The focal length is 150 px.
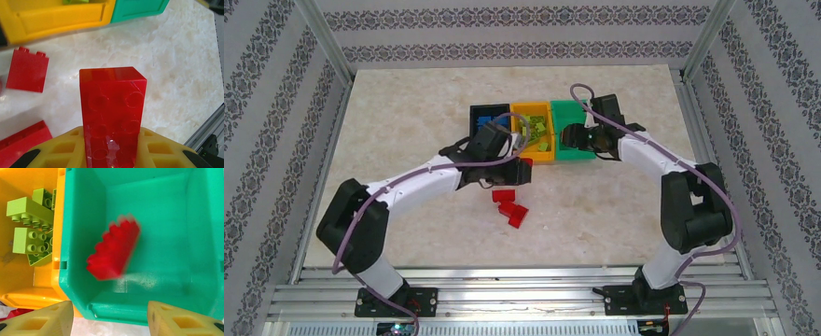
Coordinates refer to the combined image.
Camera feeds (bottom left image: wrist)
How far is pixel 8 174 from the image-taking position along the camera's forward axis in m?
0.174

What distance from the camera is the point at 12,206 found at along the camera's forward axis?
17.2 cm

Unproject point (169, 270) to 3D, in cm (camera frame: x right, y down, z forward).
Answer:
(6.4, 2.0, 16.3)

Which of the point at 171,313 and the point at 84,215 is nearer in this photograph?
the point at 171,313

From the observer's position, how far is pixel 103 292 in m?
0.175

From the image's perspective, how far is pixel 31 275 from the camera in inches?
8.82

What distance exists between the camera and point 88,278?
147 mm

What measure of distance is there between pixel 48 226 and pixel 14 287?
3.91 inches

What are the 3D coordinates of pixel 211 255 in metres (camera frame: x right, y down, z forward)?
(0.065, 0.002, 0.095)

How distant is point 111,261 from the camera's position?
12.1 cm

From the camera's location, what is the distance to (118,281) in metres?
0.180

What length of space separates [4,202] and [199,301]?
0.824 feet

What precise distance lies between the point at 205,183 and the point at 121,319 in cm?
13.2

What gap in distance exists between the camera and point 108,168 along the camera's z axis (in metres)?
0.166

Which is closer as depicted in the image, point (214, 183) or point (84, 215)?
point (214, 183)

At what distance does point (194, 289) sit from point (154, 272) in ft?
0.144

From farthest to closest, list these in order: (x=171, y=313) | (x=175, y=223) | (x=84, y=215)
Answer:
(x=175, y=223) > (x=84, y=215) > (x=171, y=313)
